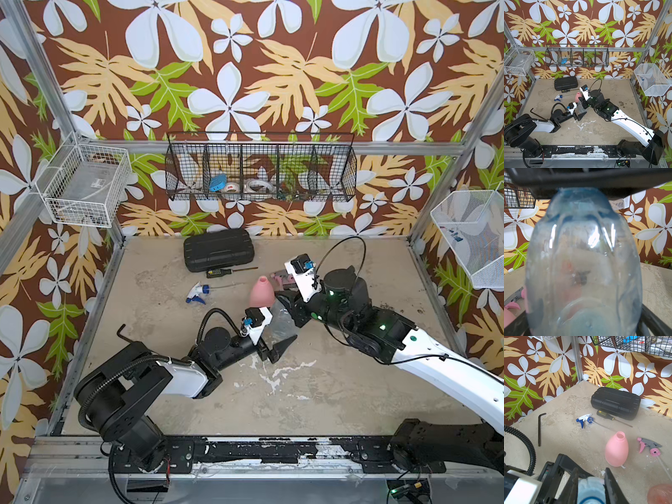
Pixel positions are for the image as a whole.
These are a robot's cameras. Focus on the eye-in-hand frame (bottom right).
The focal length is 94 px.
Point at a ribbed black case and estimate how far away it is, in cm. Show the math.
Position in the image: (615, 402)
Endpoints: (592, 394), (638, 409)
Size in the image = √((638 - 592)² + (409 - 394)²) = 48 px
Physical size ≈ 24.7 cm
Distance from the camera = focal length × physical size / size in the image = 94 × 24.7 / 48 = 48.4 cm
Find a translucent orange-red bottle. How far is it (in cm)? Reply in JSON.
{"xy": [667, 494], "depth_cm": 23.1}
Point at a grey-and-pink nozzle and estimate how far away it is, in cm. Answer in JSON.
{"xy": [648, 445], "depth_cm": 38.3}
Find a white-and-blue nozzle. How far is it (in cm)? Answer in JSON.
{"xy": [584, 419], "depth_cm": 49.9}
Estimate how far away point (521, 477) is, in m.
0.09
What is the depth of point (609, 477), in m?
0.07
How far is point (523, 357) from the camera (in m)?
0.49
